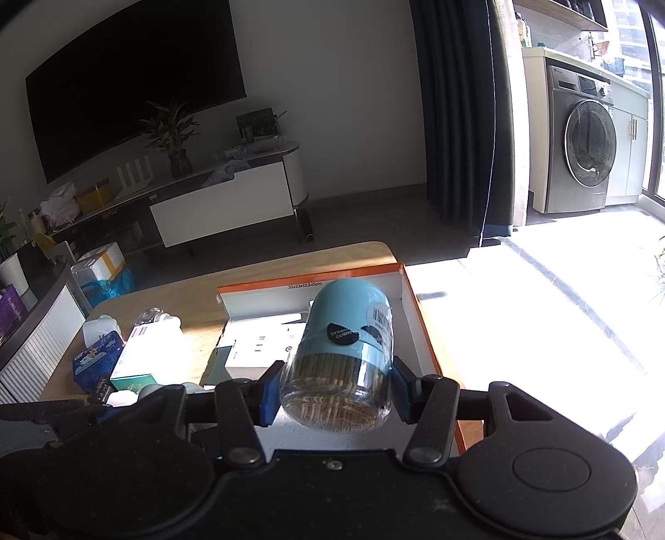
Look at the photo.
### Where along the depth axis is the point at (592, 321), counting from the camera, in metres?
Approximately 0.738 metres

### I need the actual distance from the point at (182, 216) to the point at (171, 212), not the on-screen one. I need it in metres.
Approximately 0.049 metres

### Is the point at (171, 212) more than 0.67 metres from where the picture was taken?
Yes

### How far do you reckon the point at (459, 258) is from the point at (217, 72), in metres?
Approximately 1.389 metres

